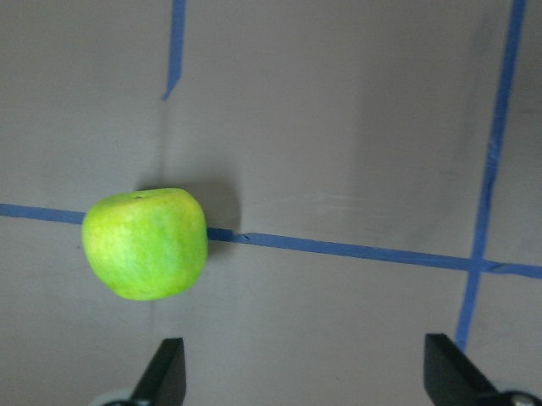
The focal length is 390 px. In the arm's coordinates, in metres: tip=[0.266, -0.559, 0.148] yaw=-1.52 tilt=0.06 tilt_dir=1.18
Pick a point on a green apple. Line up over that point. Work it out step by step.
Green apple: pixel (146, 236)
Going straight down, the gripper lands at: (299, 259)
Error right in the picture ≈ -0.098 m
Error up in the picture ≈ 0.030 m
Picture right, in the arm's axes = (cos(yaw), sin(yaw)) = (cos(-1.52), sin(-1.52)) = (0.051, -0.999)
Picture up, in the arm's axes = (-sin(yaw), cos(yaw)) = (0.999, 0.051)
Move = error right × picture right + error up × picture up = -0.098 × (0.051, -0.999) + 0.030 × (0.999, 0.051) = (0.025, 0.099) m
Goal = tip + move = (0.266, -0.559) + (0.025, 0.099) = (0.291, -0.460) m
Distance to move = √(0.025² + 0.099²) = 0.102 m
Lined up before the move (within 0.02 m)? 0.102 ≥ 0.02, so no
